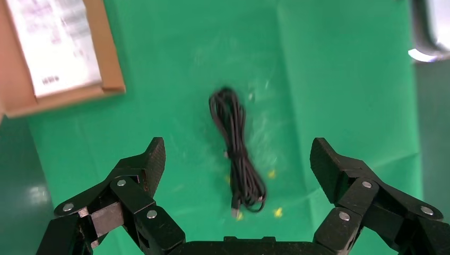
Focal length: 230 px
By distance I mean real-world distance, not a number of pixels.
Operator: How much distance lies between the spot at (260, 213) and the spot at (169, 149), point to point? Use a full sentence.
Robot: The direct distance between the spot at (260, 213) and the spot at (169, 149) works out to 0.21 meters.
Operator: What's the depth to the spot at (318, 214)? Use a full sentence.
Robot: In this image, the depth of the spot at (318, 214) is roughly 0.42 meters.
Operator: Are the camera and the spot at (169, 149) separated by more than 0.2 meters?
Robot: yes
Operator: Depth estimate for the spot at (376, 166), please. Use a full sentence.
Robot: From the lens, the spot at (376, 166) is about 0.40 meters away.
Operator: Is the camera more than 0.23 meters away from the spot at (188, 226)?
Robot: yes
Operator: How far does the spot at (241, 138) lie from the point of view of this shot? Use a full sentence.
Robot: From where the picture was taken, the spot at (241, 138) is about 0.41 meters away.
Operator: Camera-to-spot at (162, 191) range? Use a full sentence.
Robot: Looking through the camera, the spot at (162, 191) is about 0.45 meters away.
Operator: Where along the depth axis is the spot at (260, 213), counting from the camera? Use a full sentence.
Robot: The estimated depth of the spot at (260, 213) from the camera is 0.43 meters.
